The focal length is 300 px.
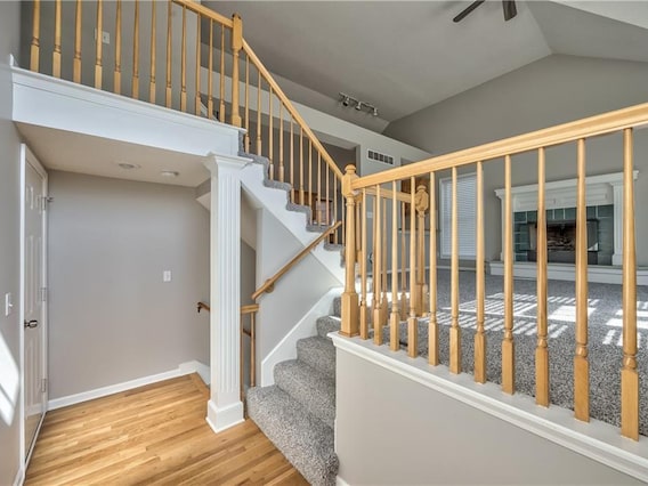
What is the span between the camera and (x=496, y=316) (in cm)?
217

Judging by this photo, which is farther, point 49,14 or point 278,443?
point 49,14

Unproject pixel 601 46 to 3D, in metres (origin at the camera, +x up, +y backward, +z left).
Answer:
(2.70, -4.06, -3.82)

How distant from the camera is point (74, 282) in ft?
9.12

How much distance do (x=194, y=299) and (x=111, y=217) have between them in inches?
46.0

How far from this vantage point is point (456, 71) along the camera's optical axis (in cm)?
532

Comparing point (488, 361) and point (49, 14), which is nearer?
point (488, 361)

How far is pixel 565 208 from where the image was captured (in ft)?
15.3

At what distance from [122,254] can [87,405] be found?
4.49ft

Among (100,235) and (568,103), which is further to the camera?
(568,103)

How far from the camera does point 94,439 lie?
2.22 meters

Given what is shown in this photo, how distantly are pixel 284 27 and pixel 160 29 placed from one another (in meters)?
1.85

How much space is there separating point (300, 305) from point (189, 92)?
251 cm

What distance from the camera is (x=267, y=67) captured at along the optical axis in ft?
16.7

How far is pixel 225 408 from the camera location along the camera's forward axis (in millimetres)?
2311

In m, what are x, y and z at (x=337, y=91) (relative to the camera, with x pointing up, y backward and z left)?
(2.94, -5.82, -0.26)

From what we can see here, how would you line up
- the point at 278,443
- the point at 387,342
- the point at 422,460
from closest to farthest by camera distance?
the point at 422,460, the point at 387,342, the point at 278,443

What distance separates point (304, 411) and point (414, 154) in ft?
18.0

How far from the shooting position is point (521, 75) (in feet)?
17.0

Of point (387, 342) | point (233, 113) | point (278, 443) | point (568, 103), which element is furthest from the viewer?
point (568, 103)

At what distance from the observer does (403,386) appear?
1.38 m

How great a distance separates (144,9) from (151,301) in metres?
2.87

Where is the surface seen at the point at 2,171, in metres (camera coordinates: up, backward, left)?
(0.35, -1.51, 1.59)
